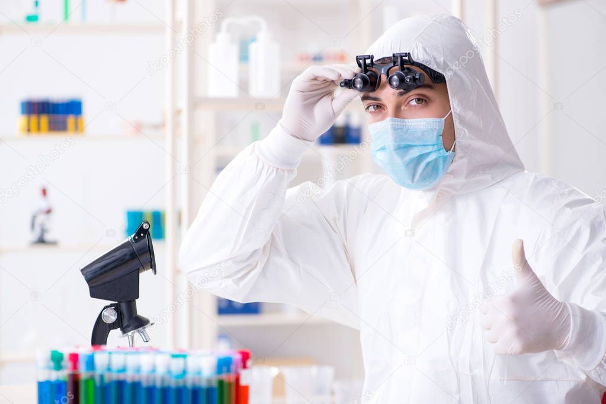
> Estimate depth: the blue surgical mask. In feet, please. Roughly is fine. Don't use digits.
six feet
> Please estimate how far the black microscope at (121,286) lies from the white plastic bottle at (264,66). In feet, please. Roughly is fine. Don't use digits.
four feet
